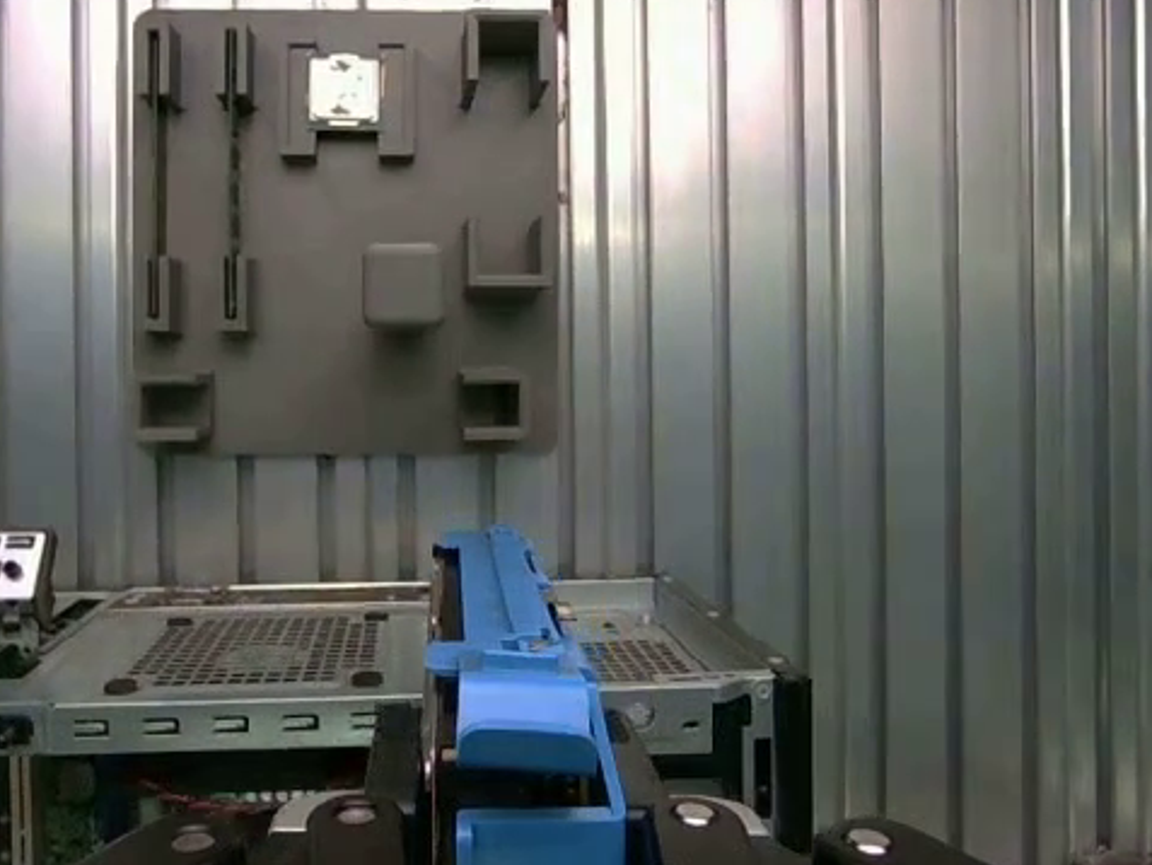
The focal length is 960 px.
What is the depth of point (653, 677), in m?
0.319
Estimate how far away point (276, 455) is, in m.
0.473
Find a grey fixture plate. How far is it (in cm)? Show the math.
Location: (348, 346)
Edge pixels: (345, 10), (345, 455)
Span in the image = 455 − 10 = 445 px
True span ≈ 21.8 cm
Depth = focal length × true span ÷ span in the image = 960 × 21.8 ÷ 445 = 47.0 cm
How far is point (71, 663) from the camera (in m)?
0.345
